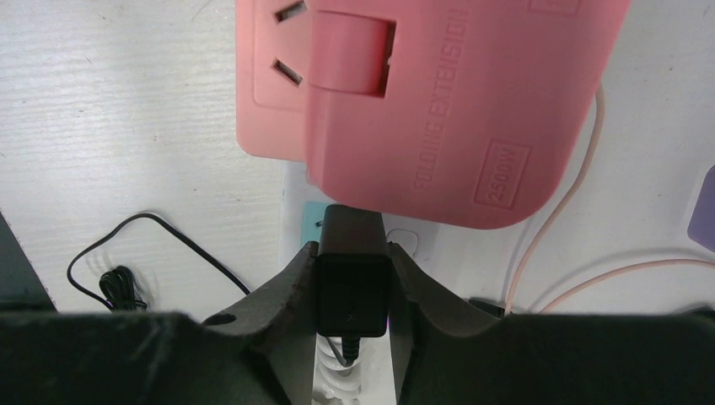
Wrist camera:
- Who's closer to the camera, the surface at (630,51) or the surface at (646,354)?
- the surface at (646,354)
- nearer the camera? the surface at (180,371) or the surface at (54,209)
- the surface at (180,371)
- Quick one: depth of the surface at (406,58) (mm)?
- 88 millimetres
- How far apart, point to point, are the surface at (180,371) and the surface at (642,267) (mm)?
- 254 millimetres
- How far into the scene is the surface at (74,110), counting from the camera (mm)?
- 183 millimetres
- How far apart are the surface at (630,51) and the surface at (74,110) in real space, point to point (mm)?
- 268 millimetres
- From the camera, how far is the surface at (642,267) (mm)?
- 209 millimetres
